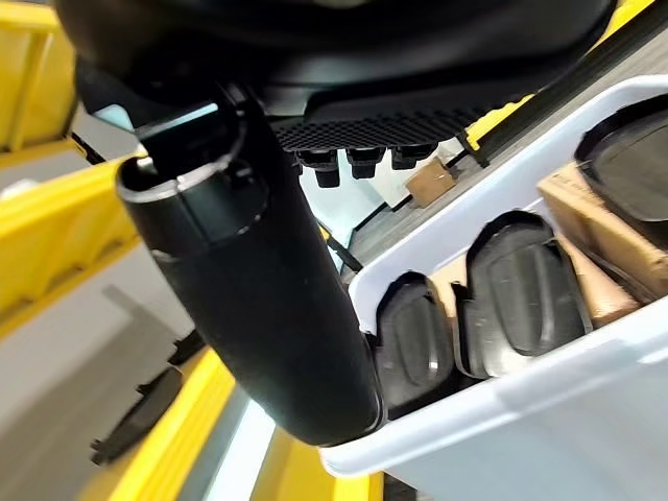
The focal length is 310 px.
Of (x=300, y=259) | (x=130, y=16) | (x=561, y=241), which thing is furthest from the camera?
(x=561, y=241)

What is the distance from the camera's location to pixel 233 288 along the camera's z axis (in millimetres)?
61

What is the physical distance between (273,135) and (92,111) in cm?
3.0

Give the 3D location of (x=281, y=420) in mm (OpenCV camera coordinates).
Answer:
(-14, 43, 84)

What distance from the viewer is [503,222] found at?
446mm

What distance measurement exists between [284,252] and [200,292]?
0.72 inches

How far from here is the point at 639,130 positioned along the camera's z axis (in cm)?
35.0

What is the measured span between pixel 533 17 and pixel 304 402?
0.087m

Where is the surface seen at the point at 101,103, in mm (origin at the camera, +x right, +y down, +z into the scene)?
(-38, -25, 51)

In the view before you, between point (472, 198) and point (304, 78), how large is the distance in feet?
1.656

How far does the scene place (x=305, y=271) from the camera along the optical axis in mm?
66

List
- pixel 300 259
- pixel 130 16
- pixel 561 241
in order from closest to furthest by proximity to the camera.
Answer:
1. pixel 130 16
2. pixel 300 259
3. pixel 561 241

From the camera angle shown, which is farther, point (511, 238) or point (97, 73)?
point (511, 238)

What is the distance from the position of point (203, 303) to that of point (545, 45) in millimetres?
75

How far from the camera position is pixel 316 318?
0.229 feet

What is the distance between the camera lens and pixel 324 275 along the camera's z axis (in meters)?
0.070

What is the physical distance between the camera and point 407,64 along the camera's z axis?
53 millimetres

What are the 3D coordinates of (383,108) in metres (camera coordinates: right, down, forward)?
(0.010, -0.029, 0.061)

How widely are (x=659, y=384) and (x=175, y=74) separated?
0.308 m

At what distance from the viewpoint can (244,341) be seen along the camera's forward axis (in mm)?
68

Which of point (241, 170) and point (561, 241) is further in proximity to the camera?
point (561, 241)

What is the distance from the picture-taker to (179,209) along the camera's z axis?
0.053m
